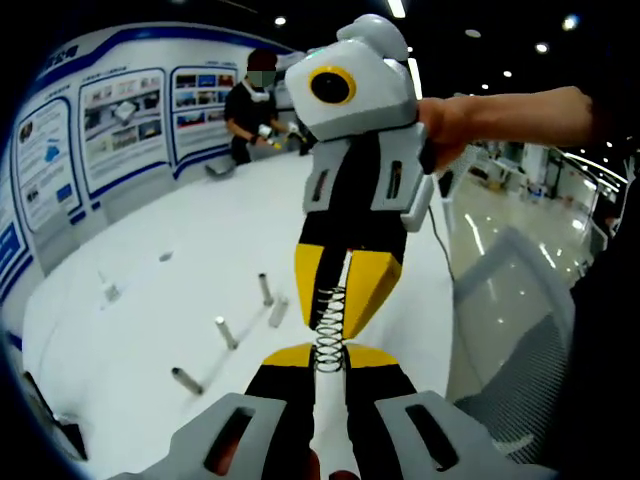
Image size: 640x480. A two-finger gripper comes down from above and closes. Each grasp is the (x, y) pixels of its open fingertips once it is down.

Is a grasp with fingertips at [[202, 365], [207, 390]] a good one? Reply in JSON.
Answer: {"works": false, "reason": "slips"}

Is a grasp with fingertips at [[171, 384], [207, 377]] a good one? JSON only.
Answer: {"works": true}

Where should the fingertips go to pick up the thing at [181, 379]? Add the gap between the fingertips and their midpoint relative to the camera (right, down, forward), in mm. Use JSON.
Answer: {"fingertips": [[185, 370], [190, 394]], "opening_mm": 33, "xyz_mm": [-154, 156, 166]}

